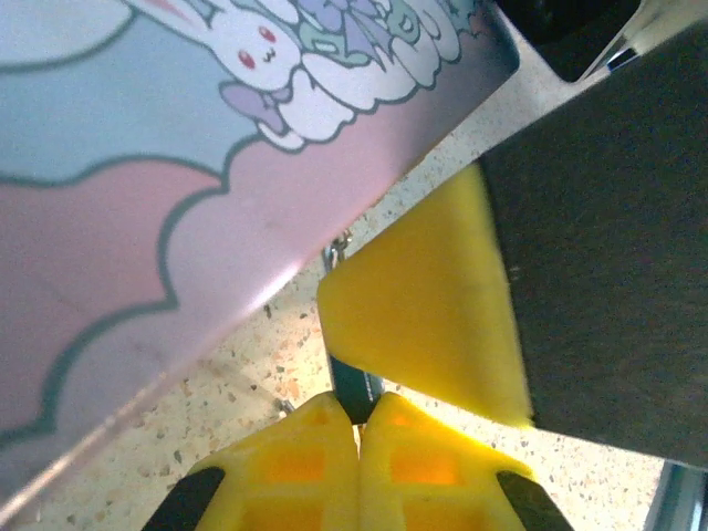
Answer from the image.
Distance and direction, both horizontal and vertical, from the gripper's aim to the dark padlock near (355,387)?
Left by 0.1 centimeters, then up by 1.0 centimeters

